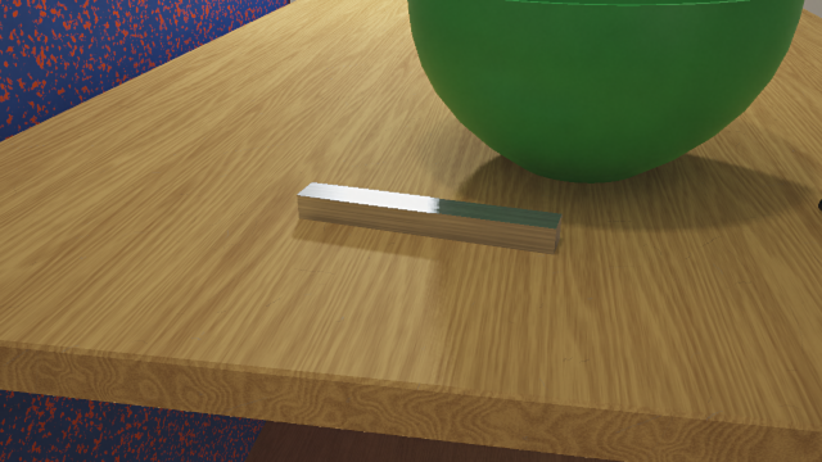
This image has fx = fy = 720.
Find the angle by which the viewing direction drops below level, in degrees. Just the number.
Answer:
26
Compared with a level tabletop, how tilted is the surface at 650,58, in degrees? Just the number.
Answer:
82
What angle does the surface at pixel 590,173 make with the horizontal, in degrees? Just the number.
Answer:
37
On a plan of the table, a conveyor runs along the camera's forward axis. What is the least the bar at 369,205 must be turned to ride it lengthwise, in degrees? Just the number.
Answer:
71
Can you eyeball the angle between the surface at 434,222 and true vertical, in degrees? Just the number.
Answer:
0
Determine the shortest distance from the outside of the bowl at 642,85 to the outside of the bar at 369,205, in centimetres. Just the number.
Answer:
4.7
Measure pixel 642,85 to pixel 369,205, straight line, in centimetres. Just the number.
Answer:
16.9
